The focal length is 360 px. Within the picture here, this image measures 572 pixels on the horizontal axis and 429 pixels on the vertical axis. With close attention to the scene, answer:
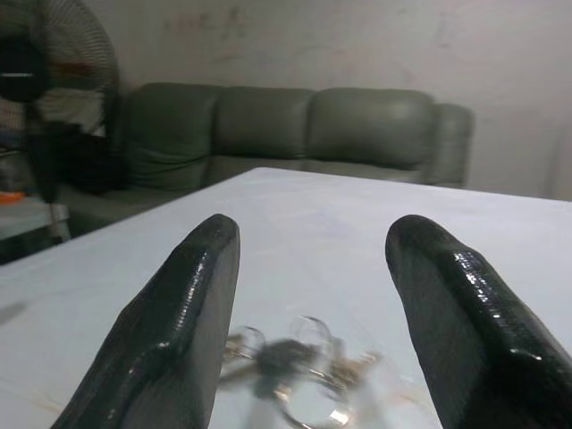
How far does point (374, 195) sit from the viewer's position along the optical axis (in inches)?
32.01

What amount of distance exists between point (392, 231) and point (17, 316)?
0.31 metres

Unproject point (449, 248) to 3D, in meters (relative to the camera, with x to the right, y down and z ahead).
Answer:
(0.034, 0.008, 0.076)

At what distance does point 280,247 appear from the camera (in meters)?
0.44

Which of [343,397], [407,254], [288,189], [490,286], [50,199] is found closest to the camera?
[490,286]

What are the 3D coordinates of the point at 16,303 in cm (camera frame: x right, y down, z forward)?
(-22.4, 7.6, 29.6)

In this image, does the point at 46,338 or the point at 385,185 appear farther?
the point at 385,185

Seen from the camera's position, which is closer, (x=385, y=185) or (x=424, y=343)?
(x=424, y=343)

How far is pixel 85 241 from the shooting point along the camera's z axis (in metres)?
0.42

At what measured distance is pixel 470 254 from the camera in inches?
2.87

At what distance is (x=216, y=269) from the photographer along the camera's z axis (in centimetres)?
7.3

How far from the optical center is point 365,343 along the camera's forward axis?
10.48 inches

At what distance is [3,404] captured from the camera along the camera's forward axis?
0.667 ft

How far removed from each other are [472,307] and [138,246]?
16.16 inches

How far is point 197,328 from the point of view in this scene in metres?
0.06

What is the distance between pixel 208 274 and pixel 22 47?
1020mm

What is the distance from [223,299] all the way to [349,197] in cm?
71.2

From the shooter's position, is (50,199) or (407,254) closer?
(407,254)

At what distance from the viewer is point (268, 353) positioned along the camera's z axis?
243 millimetres

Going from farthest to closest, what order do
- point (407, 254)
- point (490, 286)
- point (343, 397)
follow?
1. point (343, 397)
2. point (407, 254)
3. point (490, 286)

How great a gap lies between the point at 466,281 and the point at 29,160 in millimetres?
1168

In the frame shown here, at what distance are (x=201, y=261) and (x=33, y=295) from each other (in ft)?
1.04

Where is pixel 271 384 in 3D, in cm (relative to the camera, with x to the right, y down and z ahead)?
(-1.1, 10.7, 22.2)
